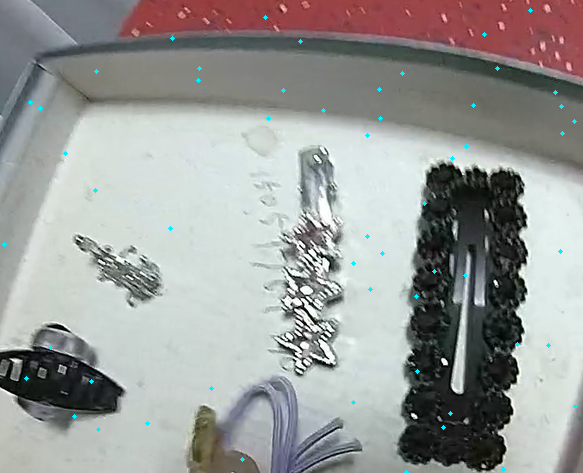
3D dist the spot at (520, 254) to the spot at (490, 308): 16mm
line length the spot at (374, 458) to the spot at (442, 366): 30mm
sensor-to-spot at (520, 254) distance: 126mm
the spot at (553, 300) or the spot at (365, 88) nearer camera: The spot at (553, 300)
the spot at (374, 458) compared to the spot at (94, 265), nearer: The spot at (374, 458)
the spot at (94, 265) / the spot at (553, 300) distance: 145mm
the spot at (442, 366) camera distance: 124mm
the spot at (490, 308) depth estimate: 124mm
